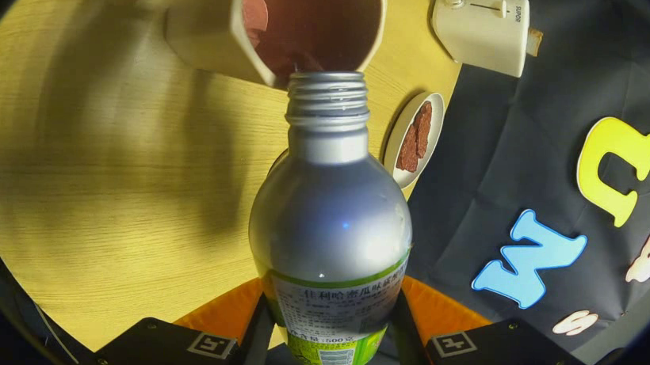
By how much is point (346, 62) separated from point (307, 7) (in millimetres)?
70

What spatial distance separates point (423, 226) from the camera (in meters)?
0.752

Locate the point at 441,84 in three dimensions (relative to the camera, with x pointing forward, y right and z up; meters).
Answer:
(0.494, 0.255, 0.248)

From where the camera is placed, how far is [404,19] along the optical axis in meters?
0.309

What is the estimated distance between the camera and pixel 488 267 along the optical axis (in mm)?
640

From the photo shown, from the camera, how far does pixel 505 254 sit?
0.610 m

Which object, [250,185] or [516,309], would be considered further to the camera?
[516,309]

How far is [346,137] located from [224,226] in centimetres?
20.7

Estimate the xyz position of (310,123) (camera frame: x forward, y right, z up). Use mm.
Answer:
(78, -5, 21)

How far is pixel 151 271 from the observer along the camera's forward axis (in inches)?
7.91

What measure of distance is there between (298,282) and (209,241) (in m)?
0.191

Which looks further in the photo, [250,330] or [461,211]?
[461,211]

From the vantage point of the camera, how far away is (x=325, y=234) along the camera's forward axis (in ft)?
0.250

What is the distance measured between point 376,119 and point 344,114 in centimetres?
32.3

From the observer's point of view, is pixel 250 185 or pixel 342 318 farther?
pixel 250 185

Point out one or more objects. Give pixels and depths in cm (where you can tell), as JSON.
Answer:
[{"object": "cup", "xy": [297, 5], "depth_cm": 14.7}, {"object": "worktop", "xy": [99, 179]}]

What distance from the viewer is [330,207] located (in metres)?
0.078

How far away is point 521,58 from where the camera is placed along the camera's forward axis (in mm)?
323
